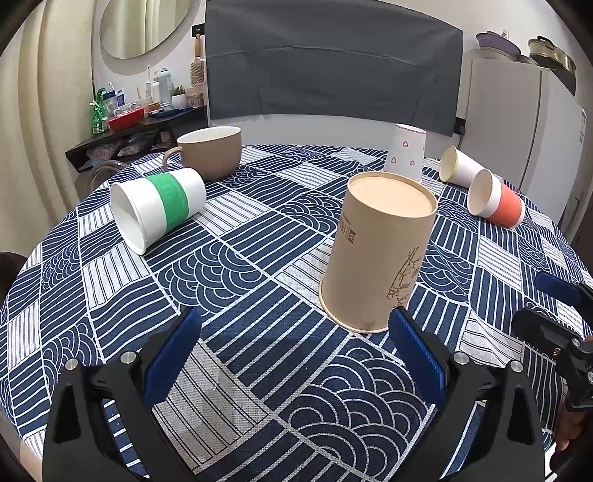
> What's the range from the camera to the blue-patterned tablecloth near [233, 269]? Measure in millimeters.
186
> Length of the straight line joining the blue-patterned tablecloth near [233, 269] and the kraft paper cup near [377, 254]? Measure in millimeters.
120
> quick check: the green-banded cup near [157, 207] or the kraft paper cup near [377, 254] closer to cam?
kraft paper cup
